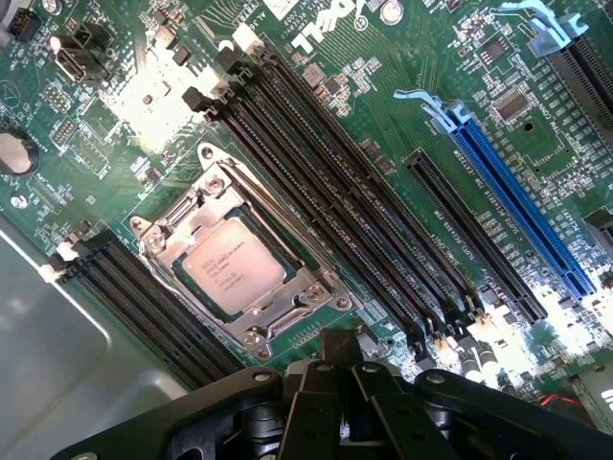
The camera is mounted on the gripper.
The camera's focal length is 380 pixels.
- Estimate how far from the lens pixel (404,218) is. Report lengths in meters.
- 0.160 m from the camera.
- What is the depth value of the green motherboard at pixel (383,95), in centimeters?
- The depth is 14.6 cm.
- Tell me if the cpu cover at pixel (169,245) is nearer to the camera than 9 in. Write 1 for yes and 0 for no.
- 1
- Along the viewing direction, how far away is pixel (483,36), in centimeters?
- Somewhere near 13.3 cm.
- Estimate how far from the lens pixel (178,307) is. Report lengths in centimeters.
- It's about 20.2 cm away.
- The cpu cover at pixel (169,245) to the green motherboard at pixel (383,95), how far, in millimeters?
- approx 120 mm
